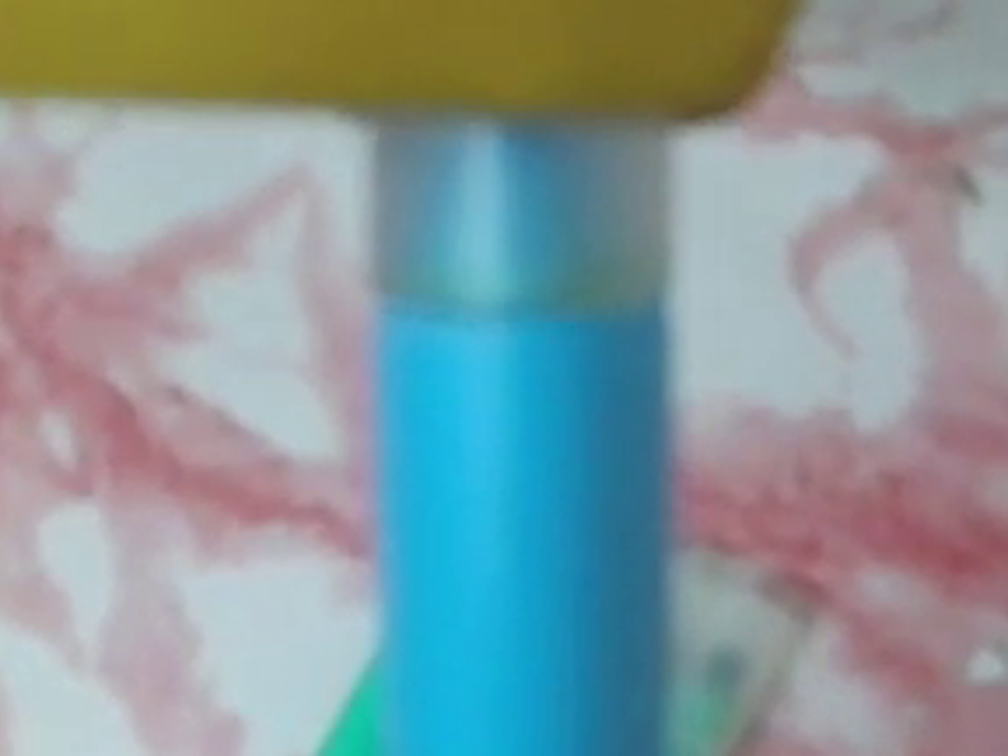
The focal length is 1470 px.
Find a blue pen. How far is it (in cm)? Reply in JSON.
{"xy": [519, 232], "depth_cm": 6.0}
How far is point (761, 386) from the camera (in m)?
0.249
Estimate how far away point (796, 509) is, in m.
0.235
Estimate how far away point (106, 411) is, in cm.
28.5
